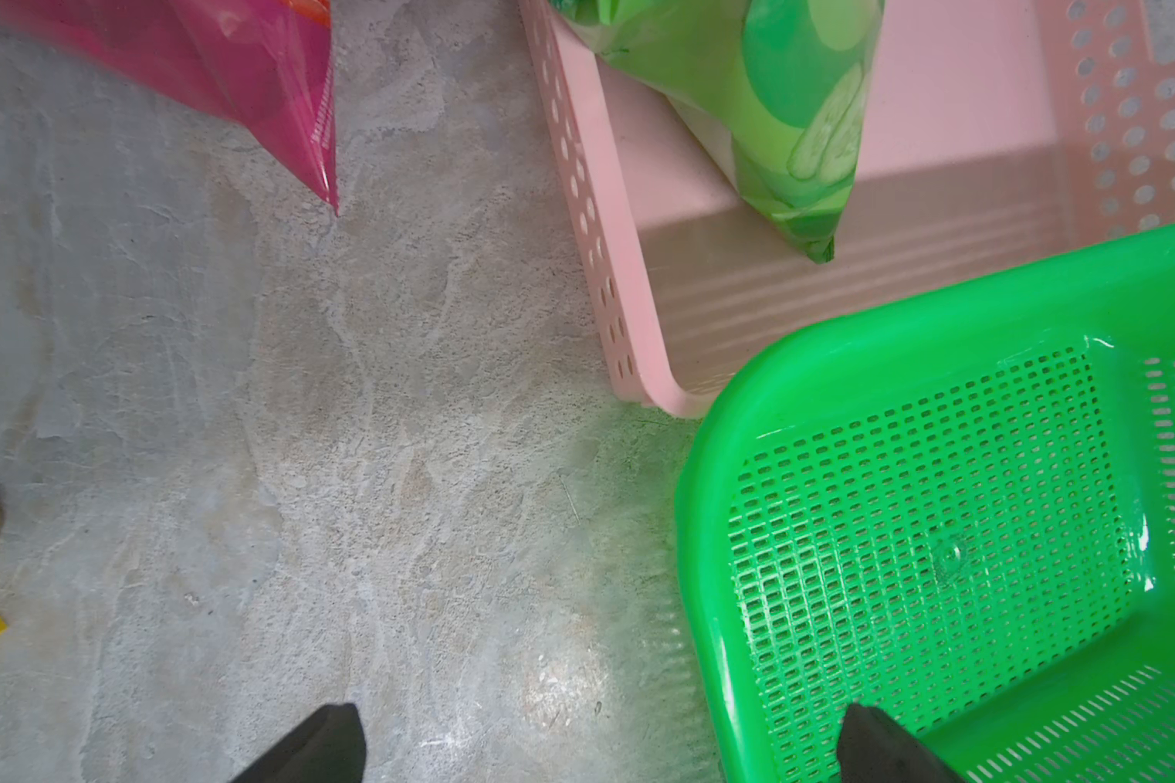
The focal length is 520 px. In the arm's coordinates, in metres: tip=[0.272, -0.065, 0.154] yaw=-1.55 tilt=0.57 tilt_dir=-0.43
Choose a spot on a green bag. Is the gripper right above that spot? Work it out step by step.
Green bag: at (743, 26)
Spot straight below the gripper: (521, 557)
Gap right in the picture ~ 0.041 m
Gap up in the picture ~ 0.144 m
Picture right, in the arm's axes = (cos(yaw), sin(yaw)) = (cos(-1.55), sin(-1.55)) = (0.021, -1.000)
Picture up, in the arm's axes = (-sin(yaw), cos(yaw)) = (1.000, 0.021)
Move = gap right * picture right + gap up * picture up = 0.041 * (0.021, -1.000) + 0.144 * (1.000, 0.021) = (0.145, -0.038) m
New position = tip + move = (0.272, -0.065) + (0.145, -0.038) = (0.417, -0.103) m
Distance to move = sqrt(0.145**2 + (-0.038)**2) = 0.150 m
Lined up (within 0.02 m)? 0.150 >= 0.02, so no
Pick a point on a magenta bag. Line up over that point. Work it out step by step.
Magenta bag: at (208, 19)
Spot straight below the gripper: (521, 557)
Gap right in the picture ~ -0.087 m
Gap up in the picture ~ 0.147 m
Picture right, in the arm's axes = (cos(yaw), sin(yaw)) = (cos(-1.55), sin(-1.55)) = (0.021, -1.000)
Picture up, in the arm's axes = (-sin(yaw), cos(yaw)) = (1.000, 0.021)
Move = gap right * picture right + gap up * picture up = -0.087 * (0.021, -1.000) + 0.147 * (1.000, 0.021) = (0.145, 0.090) m
New position = tip + move = (0.272, -0.065) + (0.145, 0.090) = (0.417, 0.025) m
Distance to move = sqrt(0.145**2 + 0.090**2) = 0.171 m
Lined up before the move (within 0.02 m)? 0.171 >= 0.02, so no
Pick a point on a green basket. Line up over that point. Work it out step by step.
Green basket: at (1021, 499)
Spot straight below the gripper: (521, 557)
Gap right in the picture ~ 0.285 m
Gap up in the picture ~ 0.016 m
Picture right, in the arm's axes = (cos(yaw), sin(yaw)) = (cos(-1.55), sin(-1.55)) = (0.021, -1.000)
Picture up, in the arm's axes = (-sin(yaw), cos(yaw)) = (1.000, 0.021)
Move = gap right * picture right + gap up * picture up = 0.285 * (0.021, -1.000) + 0.016 * (1.000, 0.021) = (0.022, -0.285) m
New position = tip + move = (0.272, -0.065) + (0.022, -0.285) = (0.294, -0.350) m
Distance to move = sqrt(0.022**2 + (-0.285)**2) = 0.286 m
Lined up before the move (within 0.02 m)? 0.286 >= 0.02, so no
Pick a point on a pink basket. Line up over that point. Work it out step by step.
Pink basket: at (1042, 142)
Spot straight below the gripper: (521, 557)
Gap right in the picture ~ 0.310 m
Gap up in the picture ~ 0.217 m
Picture right, in the arm's axes = (cos(yaw), sin(yaw)) = (cos(-1.55), sin(-1.55)) = (0.021, -1.000)
Picture up, in the arm's axes = (-sin(yaw), cos(yaw)) = (1.000, 0.021)
Move = gap right * picture right + gap up * picture up = 0.310 * (0.021, -1.000) + 0.217 * (1.000, 0.021) = (0.224, -0.305) m
New position = tip + move = (0.272, -0.065) + (0.224, -0.305) = (0.496, -0.370) m
Distance to move = sqrt(0.224**2 + (-0.305)**2) = 0.378 m
Lined up before the move (within 0.02 m)? 0.378 >= 0.02, so no
